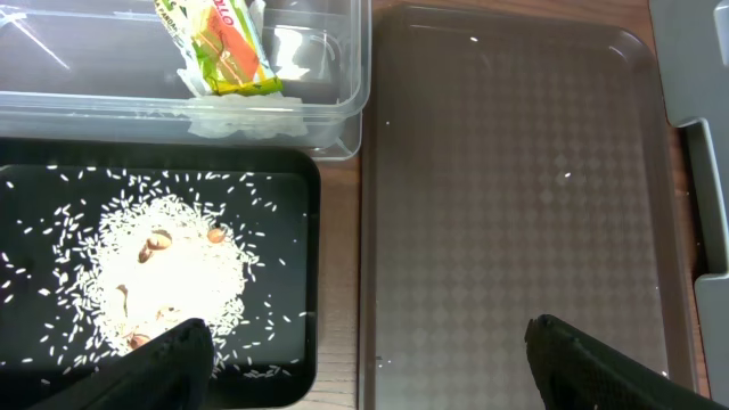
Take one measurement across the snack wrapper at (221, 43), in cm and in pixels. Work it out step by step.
True span ≈ 5.5 cm
Opposite edges: (185, 57), (255, 31)
Span in the image = √((255 − 185)² + (57 − 31)²) = 75 px
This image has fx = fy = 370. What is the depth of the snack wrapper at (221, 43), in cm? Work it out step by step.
Distance from the camera = focal length × true span ÷ span in the image = 370 × 5.5 ÷ 75 = 27.1 cm
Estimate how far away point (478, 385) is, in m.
0.310
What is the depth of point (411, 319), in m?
0.312
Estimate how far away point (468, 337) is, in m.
0.315
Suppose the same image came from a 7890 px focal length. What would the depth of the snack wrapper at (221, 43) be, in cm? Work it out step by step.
Distance from the camera = focal length × true span ÷ span in the image = 7890 × 5.5 ÷ 75 = 578.6 cm
